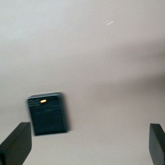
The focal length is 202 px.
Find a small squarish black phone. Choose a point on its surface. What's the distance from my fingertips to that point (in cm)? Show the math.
Where the fingertips would meet: at (92, 128), depth ≈ 16.4 cm
Small squarish black phone: at (48, 114), depth ≈ 40.7 cm
Ahead = object depth - fingertip depth = 40.7 - 16.4 = 24.3 cm
Right of the fingertips ≈ -10.5 cm
Down from the fingertips ≈ 6.1 cm
Total distance = √(ahead² + right² + down²) = √(24.3² + (-10.5)² + 6.1²) = 27.2 cm
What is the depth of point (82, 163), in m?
0.422
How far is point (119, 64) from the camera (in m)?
0.382
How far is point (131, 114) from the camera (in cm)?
39.6
